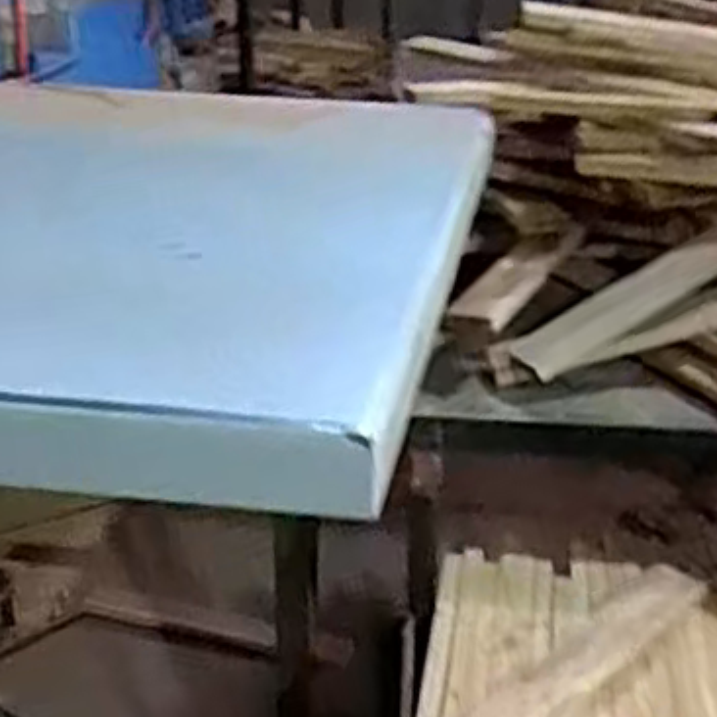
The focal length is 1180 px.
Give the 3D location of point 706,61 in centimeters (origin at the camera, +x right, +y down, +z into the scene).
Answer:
(47.4, -40.3, 162.2)

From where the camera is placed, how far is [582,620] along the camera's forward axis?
3.632 feet

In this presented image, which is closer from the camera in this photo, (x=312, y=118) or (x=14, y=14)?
(x=312, y=118)

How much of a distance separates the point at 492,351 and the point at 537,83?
0.451 m

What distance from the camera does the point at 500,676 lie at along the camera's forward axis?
1.043 metres

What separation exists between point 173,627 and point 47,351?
3.652 feet

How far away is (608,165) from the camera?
144.7cm

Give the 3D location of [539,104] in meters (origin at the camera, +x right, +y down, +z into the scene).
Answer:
(0.237, -0.331, 1.560)

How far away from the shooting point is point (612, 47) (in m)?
1.606

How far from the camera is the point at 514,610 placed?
113.6 centimetres

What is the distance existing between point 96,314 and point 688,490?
1647mm

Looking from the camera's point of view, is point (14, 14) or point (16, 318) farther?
point (14, 14)

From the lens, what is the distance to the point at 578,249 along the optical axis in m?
1.481

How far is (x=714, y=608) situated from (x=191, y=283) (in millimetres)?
589

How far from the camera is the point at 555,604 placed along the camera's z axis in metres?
1.144

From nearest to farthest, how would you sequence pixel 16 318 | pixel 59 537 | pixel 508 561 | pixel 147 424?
pixel 147 424, pixel 16 318, pixel 508 561, pixel 59 537

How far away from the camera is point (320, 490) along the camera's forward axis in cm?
68.7

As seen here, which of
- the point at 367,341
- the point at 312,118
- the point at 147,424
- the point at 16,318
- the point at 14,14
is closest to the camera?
the point at 147,424

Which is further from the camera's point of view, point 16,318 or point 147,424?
point 16,318

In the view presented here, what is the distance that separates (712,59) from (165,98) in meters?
0.736

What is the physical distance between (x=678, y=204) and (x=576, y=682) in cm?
67.3

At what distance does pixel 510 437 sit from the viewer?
4.085 feet

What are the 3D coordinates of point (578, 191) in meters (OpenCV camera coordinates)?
(0.277, -0.210, 1.494)
